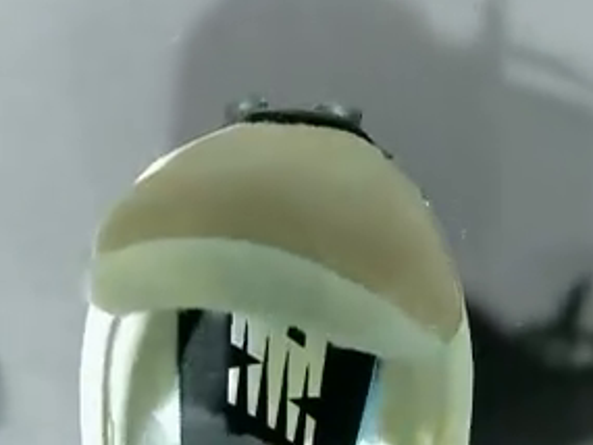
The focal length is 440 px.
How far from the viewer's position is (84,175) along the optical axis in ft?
0.548

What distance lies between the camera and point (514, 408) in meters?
0.161

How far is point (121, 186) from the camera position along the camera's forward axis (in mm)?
166

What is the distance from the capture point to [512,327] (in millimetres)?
160

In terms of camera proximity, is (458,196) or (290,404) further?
(458,196)

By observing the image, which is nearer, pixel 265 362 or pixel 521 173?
pixel 265 362

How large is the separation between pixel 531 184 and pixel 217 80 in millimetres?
130

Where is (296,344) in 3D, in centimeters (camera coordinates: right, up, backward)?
(0.0, -3.6, -12.6)

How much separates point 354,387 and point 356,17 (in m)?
0.137

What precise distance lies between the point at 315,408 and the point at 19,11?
8.70 inches

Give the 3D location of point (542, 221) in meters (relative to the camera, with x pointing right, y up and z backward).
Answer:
(0.099, 0.004, -0.159)

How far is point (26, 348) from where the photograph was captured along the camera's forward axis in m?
0.170

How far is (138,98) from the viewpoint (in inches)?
6.52

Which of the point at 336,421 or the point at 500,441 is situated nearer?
the point at 336,421

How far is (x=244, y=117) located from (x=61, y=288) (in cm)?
10.4

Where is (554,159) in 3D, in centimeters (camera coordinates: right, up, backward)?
(10.5, 3.0, -15.8)

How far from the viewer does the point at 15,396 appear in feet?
0.562

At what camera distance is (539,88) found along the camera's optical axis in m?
0.158

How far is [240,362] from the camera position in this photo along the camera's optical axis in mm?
127

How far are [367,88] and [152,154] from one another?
86mm

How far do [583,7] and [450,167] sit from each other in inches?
4.36
